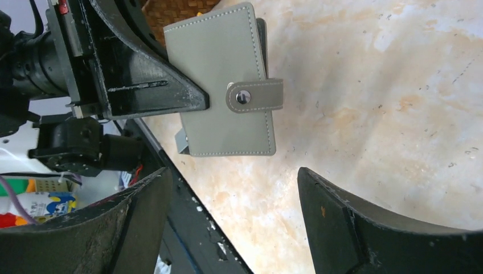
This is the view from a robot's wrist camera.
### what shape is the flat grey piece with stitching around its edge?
it's roughly rectangular.

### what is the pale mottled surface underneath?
it's under the grey stitched item and the black gripper fingers.

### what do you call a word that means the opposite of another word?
an antonym

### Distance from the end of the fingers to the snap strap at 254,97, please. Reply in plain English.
Something like 5.2 centimeters.

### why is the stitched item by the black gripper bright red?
it isn't bright red, it's a greyish colour.

